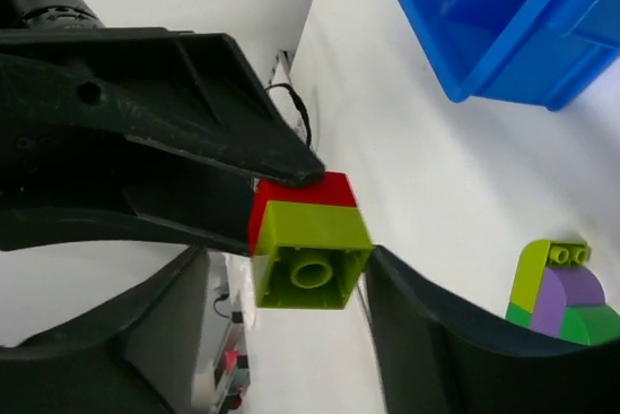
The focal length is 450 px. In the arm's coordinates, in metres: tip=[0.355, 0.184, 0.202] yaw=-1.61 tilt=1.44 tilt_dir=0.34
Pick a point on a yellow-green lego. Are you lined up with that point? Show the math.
Yellow-green lego: at (314, 248)
Going straight down, the gripper lands at: (285, 253)
Gap right in the picture ≈ 0.009 m
Gap up in the picture ≈ 0.000 m
Picture right, in the arm's axes = (cos(yaw), sin(yaw)) = (cos(-1.61), sin(-1.61)) = (-0.039, -0.999)
Picture up, in the arm's axes = (-sin(yaw), cos(yaw)) = (0.999, -0.039)
Move = gap right × picture right + gap up × picture up = 0.009 × (-0.039, -0.999) + 0.000 × (0.999, -0.039) = (0.000, -0.009) m
New position = tip + move = (0.355, 0.184) + (0.000, -0.009) = (0.355, 0.175) m
Distance to move = √(0.000² + (-0.009)²) = 0.009 m
Lined up (within 0.02 m)? 0.009 < 0.02, so yes
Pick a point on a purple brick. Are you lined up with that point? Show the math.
Purple brick: at (565, 287)
Going straight down, the gripper lands at: (285, 253)
Gap right in the picture ≈ -0.047 m (measured in the arm's xy plane; from this camera angle, the point appears right of the landing spot)
Gap up in the picture ≈ -0.003 m
Picture right, in the arm's axes = (cos(yaw), sin(yaw)) = (cos(-1.61), sin(-1.61)) = (-0.039, -0.999)
Picture up, in the arm's axes = (-sin(yaw), cos(yaw)) = (0.999, -0.039)
Move = gap right × picture right + gap up × picture up = -0.047 × (-0.039, -0.999) + (-0.003) × (0.999, -0.039) = (-0.001, 0.047) m
New position = tip + move = (0.355, 0.184) + (-0.001, 0.047) = (0.354, 0.231) m
Distance to move = √((-0.001)² + 0.047²) = 0.047 m
Lined up (within 0.02 m)? 0.047 ≥ 0.02, so no
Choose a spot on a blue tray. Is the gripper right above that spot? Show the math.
Blue tray: at (497, 42)
Going straight down, the gripper lands at: (285, 253)
Gap right in the picture ≈ -0.013 m (measured in the arm's xy plane; from this camera angle, the point appears right of the landing spot)
Gap up in the picture ≈ 0.125 m
Picture right, in the arm's axes = (cos(yaw), sin(yaw)) = (cos(-1.61), sin(-1.61)) = (-0.039, -0.999)
Picture up, in the arm's axes = (-sin(yaw), cos(yaw)) = (0.999, -0.039)
Move = gap right × picture right + gap up × picture up = -0.013 × (-0.039, -0.999) + 0.125 × (0.999, -0.039) = (0.125, 0.008) m
New position = tip + move = (0.355, 0.184) + (0.125, 0.008) = (0.480, 0.192) m
Distance to move = √(0.125² + 0.008²) = 0.125 m
Lined up (within 0.02 m)? 0.125 ≥ 0.02, so no
